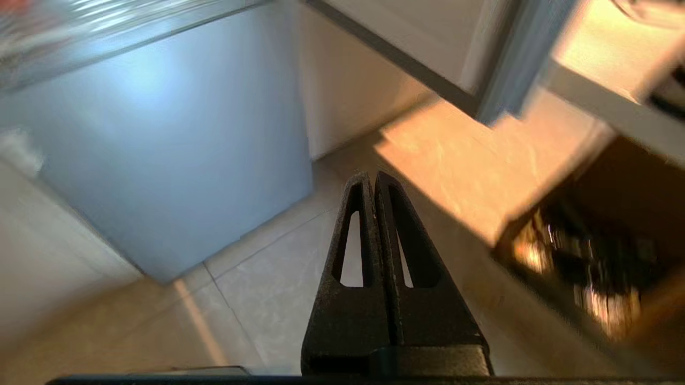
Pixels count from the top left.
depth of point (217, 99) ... 807 mm
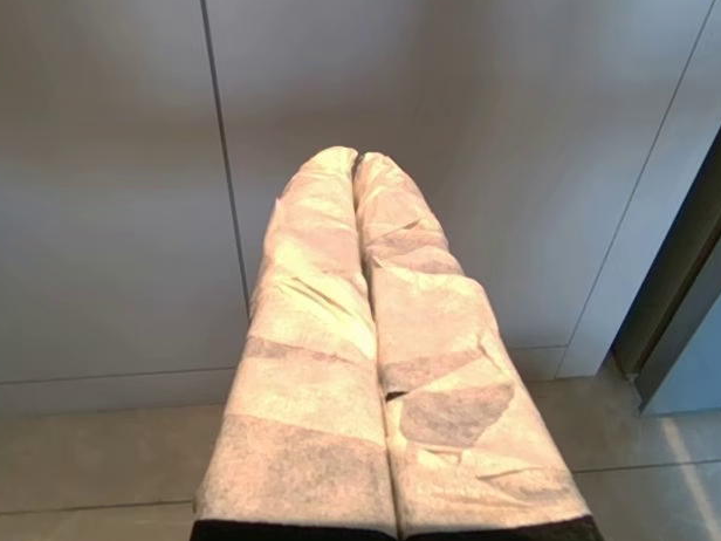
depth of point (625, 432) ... 1211 mm
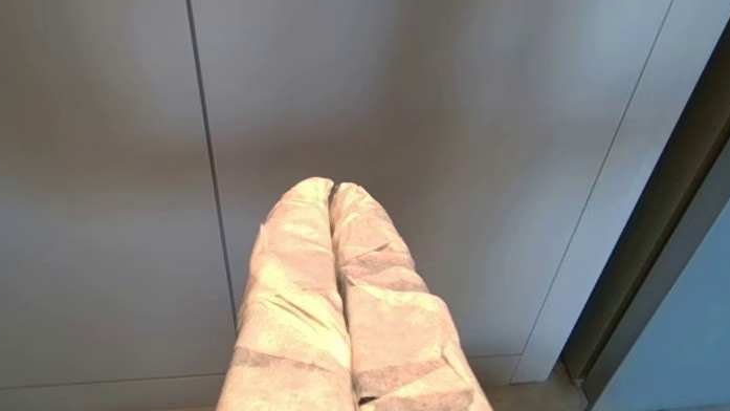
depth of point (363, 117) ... 745 mm
